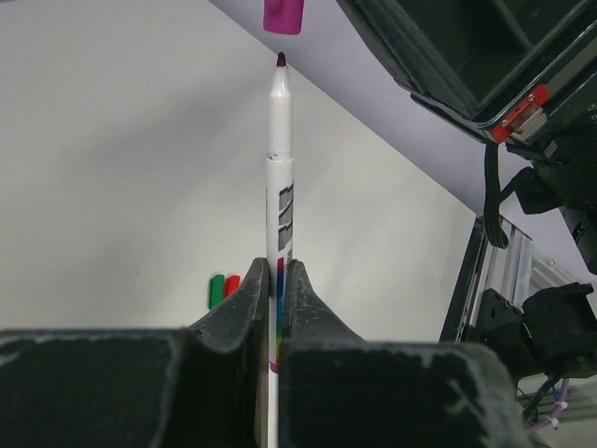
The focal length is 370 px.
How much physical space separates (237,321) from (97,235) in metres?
0.32

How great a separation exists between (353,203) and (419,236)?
0.12m

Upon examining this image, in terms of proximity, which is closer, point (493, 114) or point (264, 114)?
point (493, 114)

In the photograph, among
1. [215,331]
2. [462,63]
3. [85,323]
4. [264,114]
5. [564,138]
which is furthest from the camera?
[264,114]

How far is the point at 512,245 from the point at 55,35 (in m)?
0.76

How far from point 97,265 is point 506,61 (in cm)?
34.9

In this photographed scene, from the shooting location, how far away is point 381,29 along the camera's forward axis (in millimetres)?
109

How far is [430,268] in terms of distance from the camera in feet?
1.71

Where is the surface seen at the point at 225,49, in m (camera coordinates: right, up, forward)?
(-0.119, 0.292, 0.600)

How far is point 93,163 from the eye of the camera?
15.43 inches

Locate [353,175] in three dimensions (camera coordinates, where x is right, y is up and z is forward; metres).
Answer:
(0.085, 0.079, 0.561)

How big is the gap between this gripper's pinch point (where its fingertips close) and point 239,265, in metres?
0.26

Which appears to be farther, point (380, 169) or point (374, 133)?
point (374, 133)

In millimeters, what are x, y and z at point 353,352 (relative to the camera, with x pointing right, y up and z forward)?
(5, -12, 33)

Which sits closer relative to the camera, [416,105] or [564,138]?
[564,138]

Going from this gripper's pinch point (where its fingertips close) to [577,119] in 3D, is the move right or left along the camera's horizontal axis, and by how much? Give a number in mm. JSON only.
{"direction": "right", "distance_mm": 110}

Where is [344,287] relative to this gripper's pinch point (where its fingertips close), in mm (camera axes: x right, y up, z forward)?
(56, -55, 291)

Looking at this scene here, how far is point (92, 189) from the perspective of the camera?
14.80 inches

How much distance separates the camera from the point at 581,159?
0.529 feet

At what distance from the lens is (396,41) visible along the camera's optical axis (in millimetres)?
109

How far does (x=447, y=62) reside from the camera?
10.8 centimetres

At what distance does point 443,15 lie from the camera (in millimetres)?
103

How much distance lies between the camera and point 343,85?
67.2 cm

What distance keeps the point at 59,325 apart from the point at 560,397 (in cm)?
59.0

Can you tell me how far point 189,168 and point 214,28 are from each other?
0.32 meters

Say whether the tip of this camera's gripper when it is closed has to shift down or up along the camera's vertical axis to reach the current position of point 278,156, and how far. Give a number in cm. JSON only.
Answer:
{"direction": "up", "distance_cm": 4.3}

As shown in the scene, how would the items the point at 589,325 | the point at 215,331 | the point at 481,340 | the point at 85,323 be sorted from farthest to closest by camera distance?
the point at 481,340 > the point at 589,325 > the point at 85,323 > the point at 215,331
